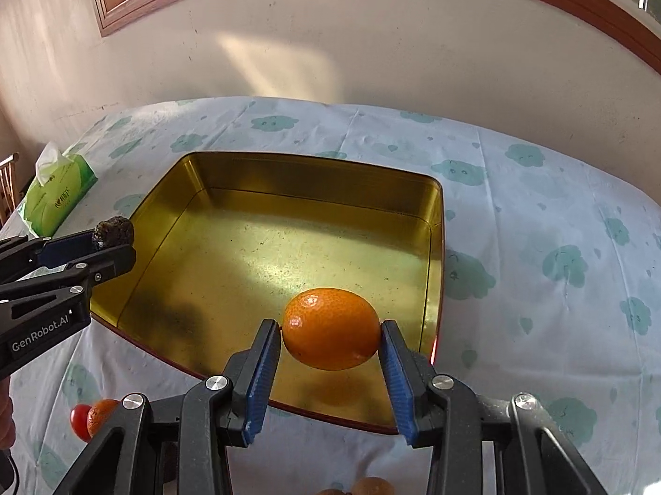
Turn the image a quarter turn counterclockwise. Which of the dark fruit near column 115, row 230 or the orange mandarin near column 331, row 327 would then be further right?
The orange mandarin

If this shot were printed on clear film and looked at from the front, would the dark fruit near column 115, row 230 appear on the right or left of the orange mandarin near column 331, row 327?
Left

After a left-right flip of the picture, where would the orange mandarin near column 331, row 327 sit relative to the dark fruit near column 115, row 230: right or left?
Left

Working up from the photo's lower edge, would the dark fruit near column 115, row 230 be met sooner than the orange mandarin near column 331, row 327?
No

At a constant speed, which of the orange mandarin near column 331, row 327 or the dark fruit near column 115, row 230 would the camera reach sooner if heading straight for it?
The orange mandarin

